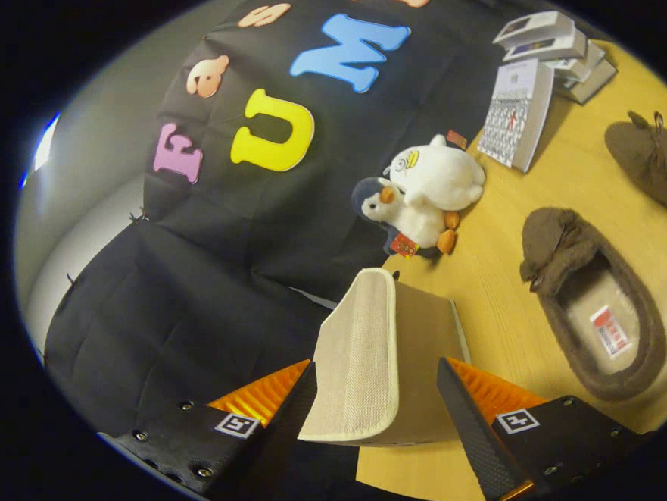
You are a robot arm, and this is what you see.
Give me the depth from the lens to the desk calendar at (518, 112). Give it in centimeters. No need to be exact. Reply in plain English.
Along the camera's viewing axis, the desk calendar at (518, 112) is 25 centimeters out.

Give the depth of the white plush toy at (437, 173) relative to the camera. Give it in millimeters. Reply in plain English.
The distance between the lens and the white plush toy at (437, 173) is 406 millimeters.

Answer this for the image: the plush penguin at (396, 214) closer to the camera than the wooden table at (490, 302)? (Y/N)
N

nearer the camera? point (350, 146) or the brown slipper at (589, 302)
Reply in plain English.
Of the brown slipper at (589, 302) and point (350, 146), the one nearer the lens is the brown slipper at (589, 302).

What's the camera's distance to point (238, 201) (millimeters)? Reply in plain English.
From the viewpoint of this photo, point (238, 201) is 963 millimeters away.

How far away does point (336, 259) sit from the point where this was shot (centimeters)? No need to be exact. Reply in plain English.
Point (336, 259) has a depth from the camera of 101 centimeters.

